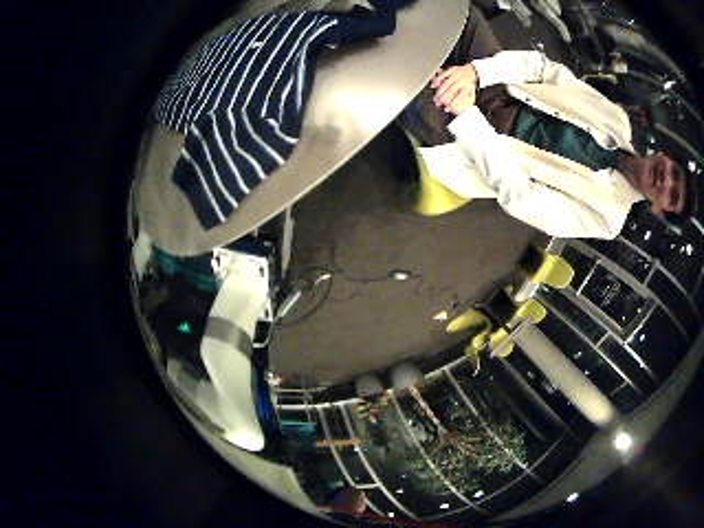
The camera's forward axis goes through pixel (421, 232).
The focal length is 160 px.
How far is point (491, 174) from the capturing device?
0.39 m

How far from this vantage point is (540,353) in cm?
222.2

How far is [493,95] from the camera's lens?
406 mm

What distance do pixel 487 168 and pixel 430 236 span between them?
96.2 centimetres

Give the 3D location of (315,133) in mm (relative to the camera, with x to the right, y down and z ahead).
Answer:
(-130, -121, 159)

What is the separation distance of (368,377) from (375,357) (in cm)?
68.4

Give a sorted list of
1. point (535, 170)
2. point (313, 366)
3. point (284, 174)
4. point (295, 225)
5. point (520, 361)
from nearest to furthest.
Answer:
1. point (284, 174)
2. point (535, 170)
3. point (295, 225)
4. point (313, 366)
5. point (520, 361)

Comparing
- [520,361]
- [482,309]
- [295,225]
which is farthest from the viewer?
[520,361]

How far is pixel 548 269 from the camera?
2.15 meters

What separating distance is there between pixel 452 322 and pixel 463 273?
3.340ft

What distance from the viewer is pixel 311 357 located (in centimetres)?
137.7

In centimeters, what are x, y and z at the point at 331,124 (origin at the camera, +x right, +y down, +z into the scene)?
(-11.2, -13.2, 16.3)

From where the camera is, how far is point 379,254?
46.66 inches

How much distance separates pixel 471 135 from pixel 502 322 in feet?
8.79

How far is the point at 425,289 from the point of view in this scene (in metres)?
1.62

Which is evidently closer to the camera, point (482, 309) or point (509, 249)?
point (509, 249)

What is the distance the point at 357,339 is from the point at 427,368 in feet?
7.82

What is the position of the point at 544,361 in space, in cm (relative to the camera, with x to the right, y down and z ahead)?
(226.2, 240.3, 206.7)

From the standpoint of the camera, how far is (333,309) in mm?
1216

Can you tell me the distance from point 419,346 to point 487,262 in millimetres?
1652

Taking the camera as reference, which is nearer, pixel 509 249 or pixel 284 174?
pixel 284 174

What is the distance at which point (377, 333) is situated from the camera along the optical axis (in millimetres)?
1628

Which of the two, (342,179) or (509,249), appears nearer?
(342,179)
